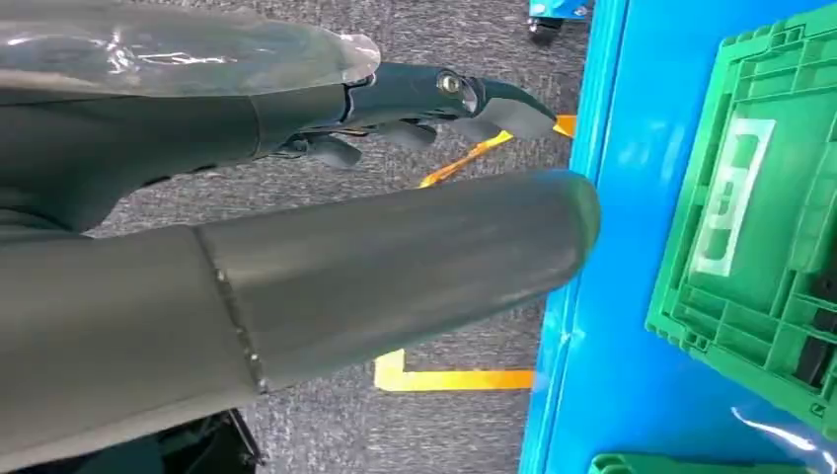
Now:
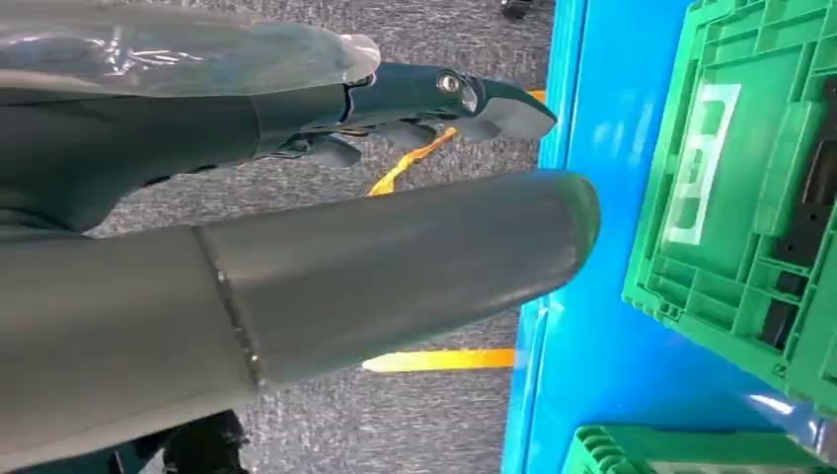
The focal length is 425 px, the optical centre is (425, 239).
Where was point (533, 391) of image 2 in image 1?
[553, 413]
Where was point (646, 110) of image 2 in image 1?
[676, 137]
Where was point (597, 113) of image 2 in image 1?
[627, 141]
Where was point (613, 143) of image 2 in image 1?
[641, 172]
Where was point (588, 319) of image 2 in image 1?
[610, 346]
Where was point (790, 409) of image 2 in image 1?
[804, 442]
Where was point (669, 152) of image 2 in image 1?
[699, 184]
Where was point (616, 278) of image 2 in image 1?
[639, 306]
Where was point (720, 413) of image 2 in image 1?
[739, 445]
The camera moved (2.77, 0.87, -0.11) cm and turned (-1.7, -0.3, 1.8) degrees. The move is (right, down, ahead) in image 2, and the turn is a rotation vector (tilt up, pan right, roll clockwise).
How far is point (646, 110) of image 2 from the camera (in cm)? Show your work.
Match in image 1: (676, 137)
Lens distortion: small
With the camera's turn undone = (676, 137) rotated by (1.7, 0.3, -1.8) degrees = (677, 115)
Parallax in x = 677 - 646 = 31 px
Pixels from centre = 677 - 425 = 252 px
Depth = (focal length × move right - pixels from centre × move ahead) / parallax = (425 × 2.77 - 252 × (-0.11)) / 31 = (1177.25 - (-27.72)) / 31 = 1204.97 / 31 = 38.9 cm
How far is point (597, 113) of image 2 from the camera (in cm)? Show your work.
Match in image 1: (627, 141)
Lens distortion: small
With the camera's turn undone = (627, 141) rotated by (1.7, 0.3, -1.8) degrees = (628, 121)
Parallax in x = 628 - 597 = 31 px
Pixels from centre = 628 - 425 = 203 px
Depth = (focal length × move right - pixels from centre × move ahead) / parallax = (425 × 2.77 - 203 × (-0.11)) / 31 = (1177.25 - (-22.33)) / 31 = 1199.58 / 31 = 38.7 cm
